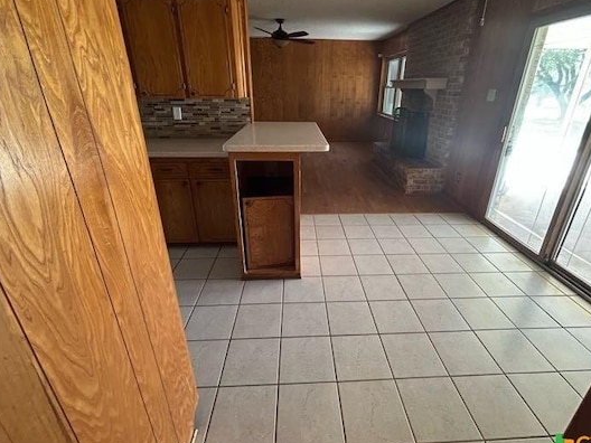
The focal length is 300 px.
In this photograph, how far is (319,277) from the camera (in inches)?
93.2

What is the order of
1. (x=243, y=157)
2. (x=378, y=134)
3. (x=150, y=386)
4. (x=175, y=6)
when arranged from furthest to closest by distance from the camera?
(x=378, y=134)
(x=175, y=6)
(x=243, y=157)
(x=150, y=386)

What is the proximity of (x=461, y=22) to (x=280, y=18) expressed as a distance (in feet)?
9.61

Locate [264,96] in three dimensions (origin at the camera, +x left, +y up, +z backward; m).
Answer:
(0.74, 3.14, -7.46)

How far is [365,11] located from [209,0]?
9.66 ft

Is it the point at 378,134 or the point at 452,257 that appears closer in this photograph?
the point at 452,257

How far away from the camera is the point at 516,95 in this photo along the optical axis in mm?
2598

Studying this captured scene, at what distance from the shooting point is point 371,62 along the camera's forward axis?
7130 mm

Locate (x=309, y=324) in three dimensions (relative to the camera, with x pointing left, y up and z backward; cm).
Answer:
(-10, -64, -192)

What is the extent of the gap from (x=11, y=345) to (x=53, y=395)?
0.15m

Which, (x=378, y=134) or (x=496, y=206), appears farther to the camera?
(x=378, y=134)

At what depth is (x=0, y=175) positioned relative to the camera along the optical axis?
0.48m

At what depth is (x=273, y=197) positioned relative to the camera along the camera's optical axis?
2.13 metres

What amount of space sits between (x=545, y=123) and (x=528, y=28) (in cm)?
84

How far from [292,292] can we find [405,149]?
355 centimetres

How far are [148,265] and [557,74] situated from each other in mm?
3226

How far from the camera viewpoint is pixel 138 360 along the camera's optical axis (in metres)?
0.89

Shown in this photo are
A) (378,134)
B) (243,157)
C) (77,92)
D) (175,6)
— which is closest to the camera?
(77,92)

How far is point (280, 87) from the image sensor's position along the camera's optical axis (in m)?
7.38

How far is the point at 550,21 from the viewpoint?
2.19 metres

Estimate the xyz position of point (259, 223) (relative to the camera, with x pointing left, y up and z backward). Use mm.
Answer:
(253, -6, -2218)

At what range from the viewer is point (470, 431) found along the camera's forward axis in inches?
52.3

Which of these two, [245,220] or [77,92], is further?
[245,220]
